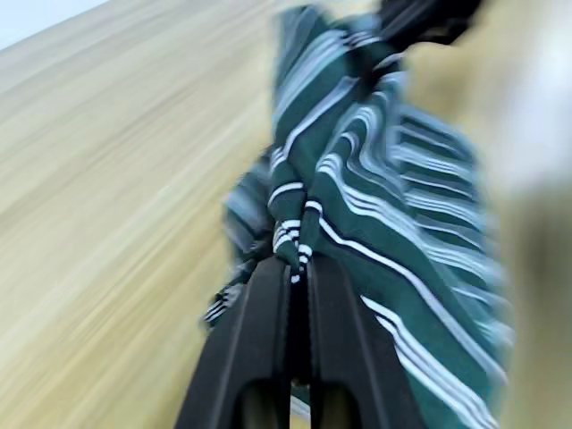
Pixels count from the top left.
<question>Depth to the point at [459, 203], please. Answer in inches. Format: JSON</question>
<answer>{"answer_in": 8.0}</answer>
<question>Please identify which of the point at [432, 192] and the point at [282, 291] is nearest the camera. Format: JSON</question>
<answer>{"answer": "point at [282, 291]"}</answer>
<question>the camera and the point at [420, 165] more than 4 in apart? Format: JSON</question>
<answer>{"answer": true}</answer>
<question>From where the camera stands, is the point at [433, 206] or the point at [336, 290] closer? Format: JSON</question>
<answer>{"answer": "point at [336, 290]"}</answer>
